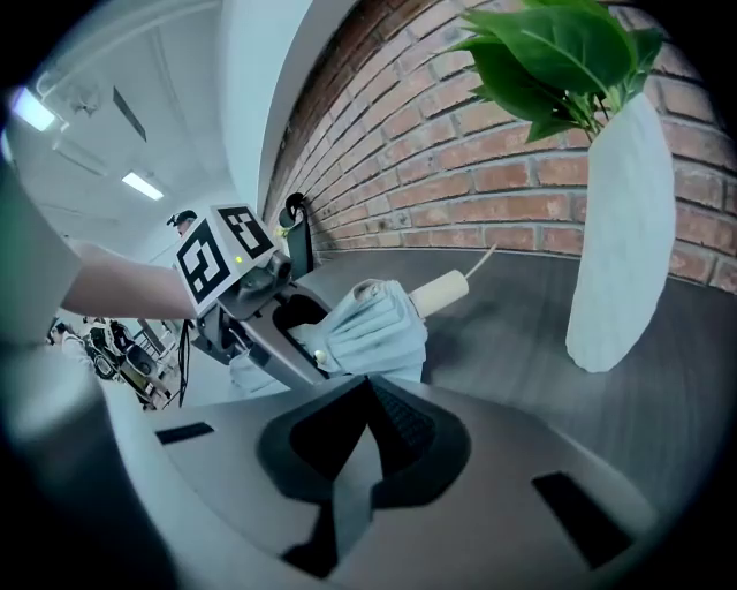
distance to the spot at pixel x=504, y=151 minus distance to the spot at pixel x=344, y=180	-369mm.
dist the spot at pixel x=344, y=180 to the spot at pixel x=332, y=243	413mm.
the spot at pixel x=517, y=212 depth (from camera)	247mm.
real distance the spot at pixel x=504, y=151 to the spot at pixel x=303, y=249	847mm.
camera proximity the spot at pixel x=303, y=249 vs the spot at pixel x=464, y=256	The spot at pixel x=464, y=256.
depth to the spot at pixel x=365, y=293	146mm.
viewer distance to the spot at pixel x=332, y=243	942mm.
